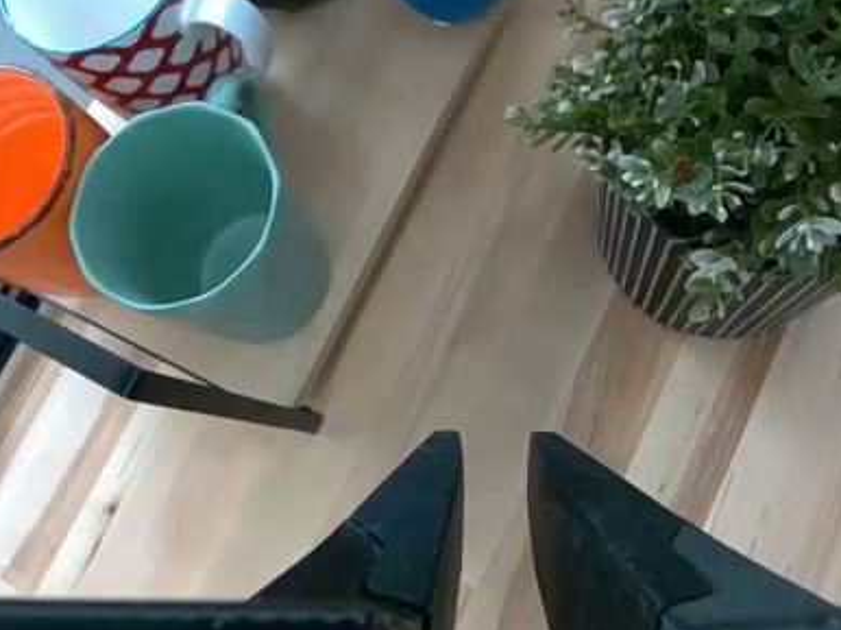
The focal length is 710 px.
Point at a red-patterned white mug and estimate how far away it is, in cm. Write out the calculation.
Location: (144, 33)
Edges: (11, 28), (269, 28)
Apparent size = 269 - 11 = 258 px
Physical size ≈ 10.7 cm
Distance from the camera = focal length * physical size / apparent size = 710 * 10.7 / 258 = 29.4 cm
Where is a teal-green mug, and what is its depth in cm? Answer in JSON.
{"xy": [199, 247], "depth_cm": 35.7}
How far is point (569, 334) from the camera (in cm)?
38.4
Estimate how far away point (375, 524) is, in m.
0.07
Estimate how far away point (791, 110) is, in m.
0.20
